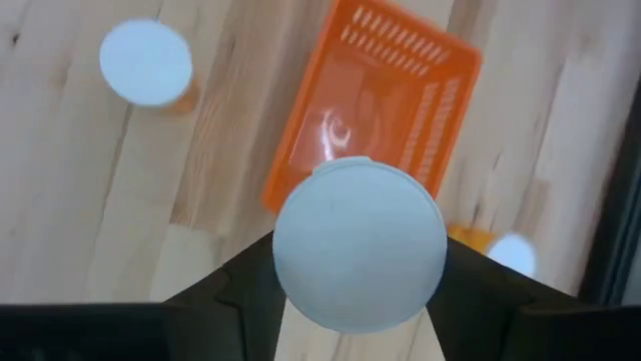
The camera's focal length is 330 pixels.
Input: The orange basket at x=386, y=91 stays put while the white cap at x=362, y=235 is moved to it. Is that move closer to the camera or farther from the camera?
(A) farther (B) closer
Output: A
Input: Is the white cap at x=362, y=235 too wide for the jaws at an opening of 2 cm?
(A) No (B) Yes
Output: B
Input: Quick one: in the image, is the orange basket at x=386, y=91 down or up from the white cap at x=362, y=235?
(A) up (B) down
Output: A
